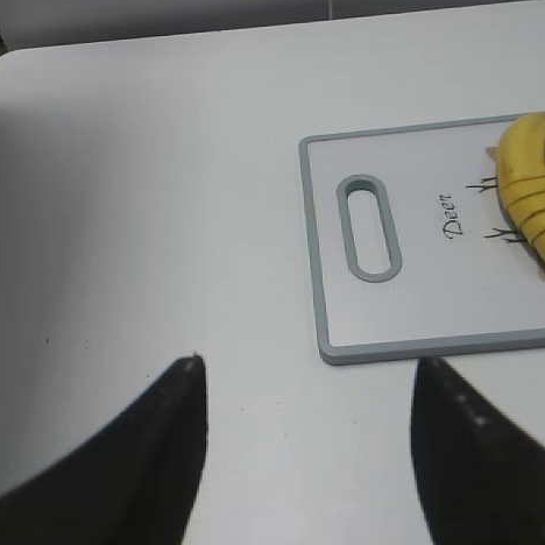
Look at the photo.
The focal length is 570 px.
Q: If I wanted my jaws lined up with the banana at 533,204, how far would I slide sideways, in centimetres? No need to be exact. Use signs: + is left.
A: -16
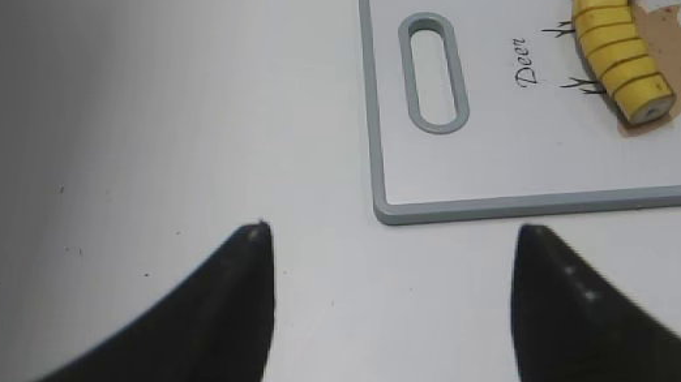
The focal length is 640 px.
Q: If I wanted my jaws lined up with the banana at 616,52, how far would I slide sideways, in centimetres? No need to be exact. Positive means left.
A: -15
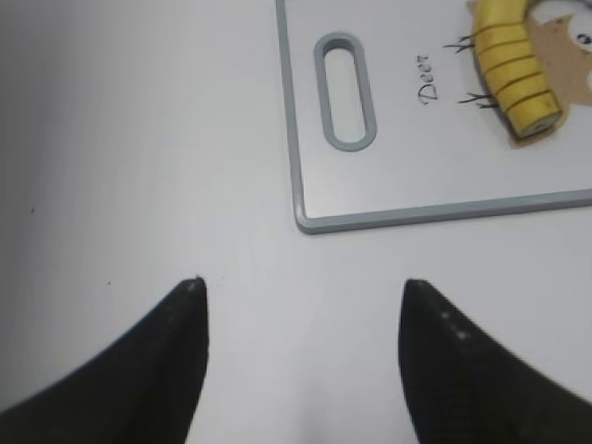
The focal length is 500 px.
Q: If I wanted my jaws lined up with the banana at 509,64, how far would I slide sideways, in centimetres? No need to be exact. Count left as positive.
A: -15
